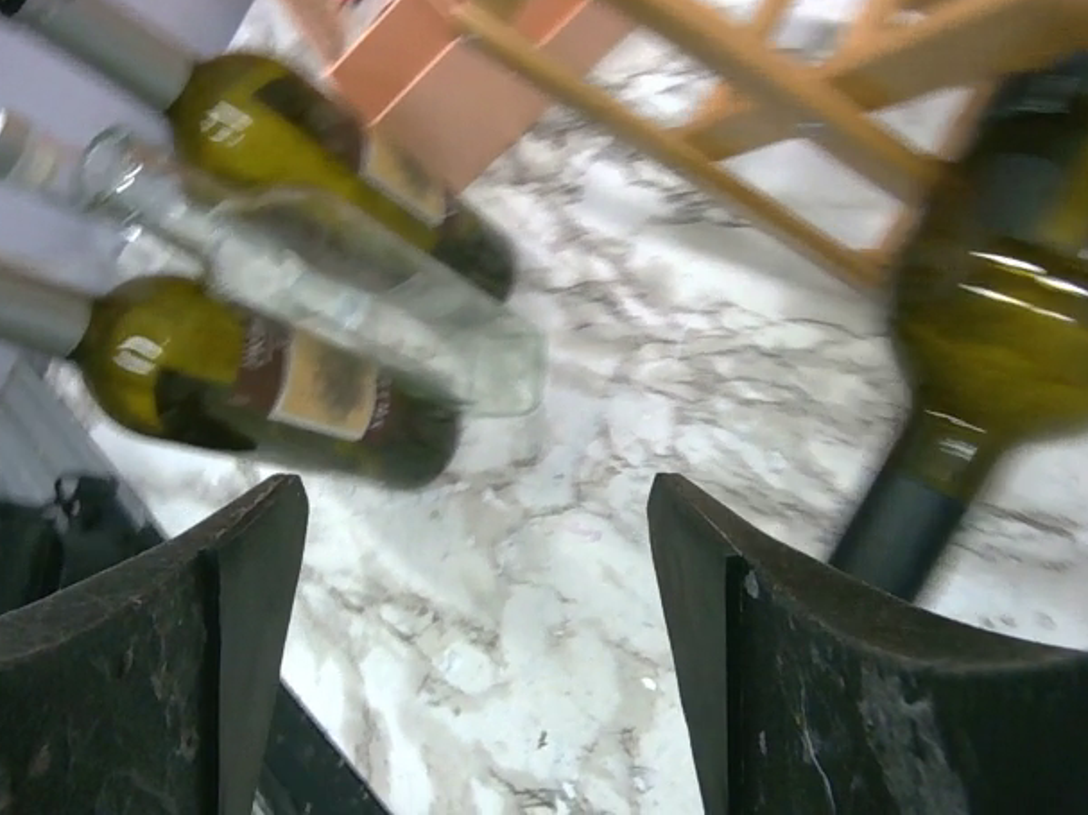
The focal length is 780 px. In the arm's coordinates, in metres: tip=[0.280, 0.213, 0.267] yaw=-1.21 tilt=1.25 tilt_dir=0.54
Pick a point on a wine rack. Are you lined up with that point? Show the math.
Wine rack: pixel (500, 22)
Spot straight below the gripper: (768, 587)
Gap right in the picture ≈ -0.045 m
Gap up in the picture ≈ 0.209 m
Picture right, in the arm's axes = (cos(yaw), sin(yaw)) = (cos(-1.21), sin(-1.21)) = (0.353, -0.936)
Picture up, in the arm's axes = (-sin(yaw), cos(yaw)) = (0.936, 0.353)
Move = gap right · picture right + gap up · picture up = -0.045 · (0.353, -0.936) + 0.209 · (0.936, 0.353) = (0.180, 0.116) m
New position = tip + move = (0.280, 0.213) + (0.180, 0.116) = (0.460, 0.329) m
Distance to move = √(0.180² + 0.116²) = 0.214 m
Lined up (within 0.02 m)? 0.214 ≥ 0.02, so no
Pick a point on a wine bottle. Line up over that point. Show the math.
Wine bottle: pixel (1044, 335)
Spot straight below the gripper: (768, 587)
Gap right in the picture ≈ 0.104 m
Gap up in the picture ≈ 0.039 m
Picture right, in the arm's axes = (cos(yaw), sin(yaw)) = (cos(-1.21), sin(-1.21)) = (0.353, -0.936)
Picture up, in the arm's axes = (-sin(yaw), cos(yaw)) = (0.936, 0.353)
Move = gap right · picture right + gap up · picture up = 0.104 · (0.353, -0.936) + 0.039 · (0.936, 0.353) = (0.073, -0.084) m
New position = tip + move = (0.280, 0.213) + (0.073, -0.084) = (0.353, 0.129) m
Distance to move = √(0.073² + (-0.084)²) = 0.111 m
Already lined up (within 0.02 m)? 0.111 ≥ 0.02, so no
